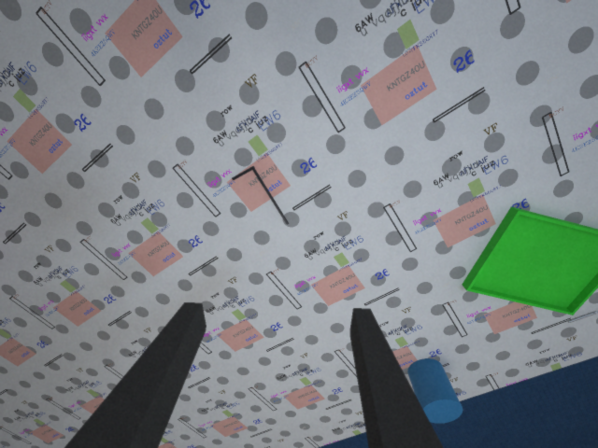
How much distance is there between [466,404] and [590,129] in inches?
65.40

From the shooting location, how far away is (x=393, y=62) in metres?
0.228

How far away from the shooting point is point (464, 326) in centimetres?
34.8

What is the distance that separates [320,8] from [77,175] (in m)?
0.281

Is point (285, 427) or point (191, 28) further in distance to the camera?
point (285, 427)

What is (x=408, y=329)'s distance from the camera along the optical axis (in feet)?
1.163

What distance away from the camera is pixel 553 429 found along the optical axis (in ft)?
4.831

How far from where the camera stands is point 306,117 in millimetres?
249

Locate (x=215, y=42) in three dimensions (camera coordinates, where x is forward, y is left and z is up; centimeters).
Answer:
(22.7, 6.9, 15.0)

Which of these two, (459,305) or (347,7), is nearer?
(347,7)

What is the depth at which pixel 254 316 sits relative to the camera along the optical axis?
0.356 metres

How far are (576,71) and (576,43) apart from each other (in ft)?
0.068

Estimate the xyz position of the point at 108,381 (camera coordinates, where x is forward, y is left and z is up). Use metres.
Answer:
(0.425, 0.295, -0.244)

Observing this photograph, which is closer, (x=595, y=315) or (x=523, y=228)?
(x=523, y=228)

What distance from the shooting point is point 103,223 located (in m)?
0.305

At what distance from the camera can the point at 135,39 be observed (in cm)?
22.8

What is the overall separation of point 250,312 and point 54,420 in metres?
0.449

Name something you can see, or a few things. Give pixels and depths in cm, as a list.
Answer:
- tray (538, 262): 30.1 cm
- cylinder (434, 391): 33.6 cm
- hex key (264, 187): 27.6 cm
